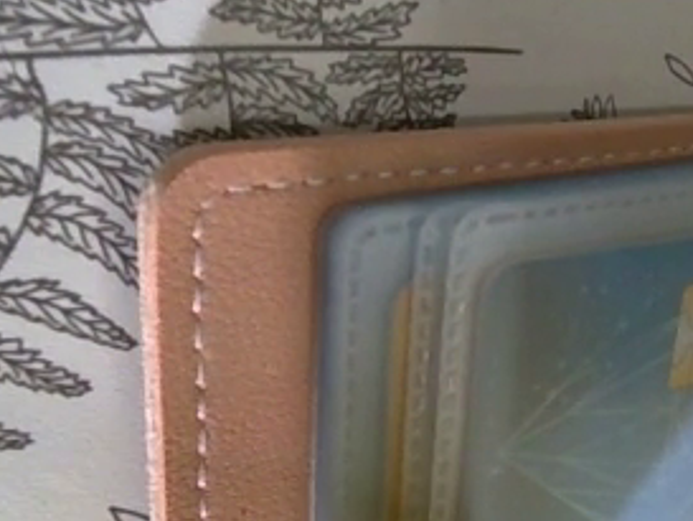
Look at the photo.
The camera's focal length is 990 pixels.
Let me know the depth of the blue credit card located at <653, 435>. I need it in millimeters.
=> about 98 mm
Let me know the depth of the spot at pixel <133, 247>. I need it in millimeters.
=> about 76 mm
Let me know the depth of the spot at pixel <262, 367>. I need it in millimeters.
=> about 78 mm
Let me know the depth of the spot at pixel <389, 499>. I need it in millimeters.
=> about 85 mm
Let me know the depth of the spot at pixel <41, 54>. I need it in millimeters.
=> about 69 mm
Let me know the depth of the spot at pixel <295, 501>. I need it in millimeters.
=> about 83 mm
